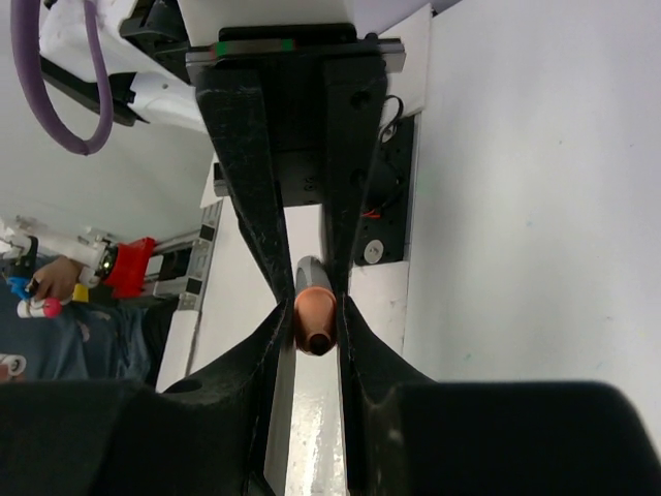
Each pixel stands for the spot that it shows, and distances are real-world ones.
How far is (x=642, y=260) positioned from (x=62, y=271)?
1335 millimetres

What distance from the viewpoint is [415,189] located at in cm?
48.3

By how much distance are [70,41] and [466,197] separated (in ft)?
1.268

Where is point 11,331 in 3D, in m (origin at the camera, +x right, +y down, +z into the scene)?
(-0.882, 0.220, 1.109)

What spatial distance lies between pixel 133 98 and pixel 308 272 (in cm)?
36.8

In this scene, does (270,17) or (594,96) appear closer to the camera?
(270,17)

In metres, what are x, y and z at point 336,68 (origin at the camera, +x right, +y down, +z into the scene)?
(0.001, -0.064, 0.142)

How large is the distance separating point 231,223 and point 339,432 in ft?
1.605

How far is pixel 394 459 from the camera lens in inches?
1.30

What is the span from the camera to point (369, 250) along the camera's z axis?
504mm

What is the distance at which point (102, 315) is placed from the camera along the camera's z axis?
1.337 metres

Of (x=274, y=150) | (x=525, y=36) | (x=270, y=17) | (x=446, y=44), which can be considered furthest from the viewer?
(x=446, y=44)

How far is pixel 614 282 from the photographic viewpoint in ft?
1.012

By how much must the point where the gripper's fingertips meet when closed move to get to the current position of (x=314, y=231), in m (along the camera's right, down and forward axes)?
(-0.021, -0.047, 0.451)

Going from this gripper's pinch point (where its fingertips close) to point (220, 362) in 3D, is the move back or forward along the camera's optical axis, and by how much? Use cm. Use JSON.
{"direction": "back", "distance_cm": 6.1}

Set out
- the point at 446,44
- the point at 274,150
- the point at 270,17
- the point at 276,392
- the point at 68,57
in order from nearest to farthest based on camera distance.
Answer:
the point at 276,392 → the point at 270,17 → the point at 274,150 → the point at 68,57 → the point at 446,44

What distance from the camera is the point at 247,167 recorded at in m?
0.158

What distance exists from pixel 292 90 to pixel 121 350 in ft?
4.595

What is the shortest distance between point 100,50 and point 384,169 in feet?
1.044

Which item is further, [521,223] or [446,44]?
[446,44]

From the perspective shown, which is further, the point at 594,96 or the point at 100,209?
the point at 100,209

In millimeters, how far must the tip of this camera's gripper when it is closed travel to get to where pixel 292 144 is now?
72

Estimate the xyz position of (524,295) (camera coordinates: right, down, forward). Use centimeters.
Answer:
(16.7, 3.8, 35.5)

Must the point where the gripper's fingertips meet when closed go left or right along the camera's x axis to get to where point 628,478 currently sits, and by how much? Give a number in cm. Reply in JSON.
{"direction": "right", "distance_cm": 2.6}

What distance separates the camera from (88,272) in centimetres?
123.7

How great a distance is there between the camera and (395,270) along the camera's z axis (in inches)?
18.42

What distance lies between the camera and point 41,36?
0.361 m
